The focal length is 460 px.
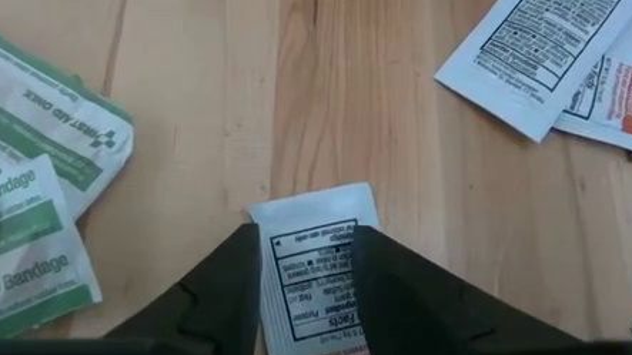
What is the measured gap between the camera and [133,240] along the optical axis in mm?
91

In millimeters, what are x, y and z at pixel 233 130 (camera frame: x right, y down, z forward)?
(-18, -10, 98)

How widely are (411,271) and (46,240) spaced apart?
6.8 cm

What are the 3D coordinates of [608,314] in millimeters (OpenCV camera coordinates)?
(60, 28, 103)

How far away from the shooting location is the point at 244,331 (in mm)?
76

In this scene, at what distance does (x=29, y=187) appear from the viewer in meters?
0.084

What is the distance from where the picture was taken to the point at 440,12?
123mm

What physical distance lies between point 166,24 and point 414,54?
0.062 metres

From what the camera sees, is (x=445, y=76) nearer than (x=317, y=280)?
No

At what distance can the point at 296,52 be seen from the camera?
0.107 m

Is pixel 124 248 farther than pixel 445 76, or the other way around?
pixel 445 76

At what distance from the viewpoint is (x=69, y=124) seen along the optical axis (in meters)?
0.090

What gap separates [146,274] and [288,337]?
3.1 cm

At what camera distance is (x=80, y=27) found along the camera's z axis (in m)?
0.099

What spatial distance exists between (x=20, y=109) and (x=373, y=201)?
0.260ft

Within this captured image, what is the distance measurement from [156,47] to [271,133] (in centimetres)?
3.3

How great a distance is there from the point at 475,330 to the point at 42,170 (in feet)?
0.262

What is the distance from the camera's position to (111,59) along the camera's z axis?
9.8 centimetres

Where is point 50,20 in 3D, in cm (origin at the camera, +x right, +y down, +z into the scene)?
(-6.1, -3.6, 9.9)

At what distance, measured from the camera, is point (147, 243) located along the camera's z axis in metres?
0.091

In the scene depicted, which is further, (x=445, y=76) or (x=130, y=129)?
(x=445, y=76)
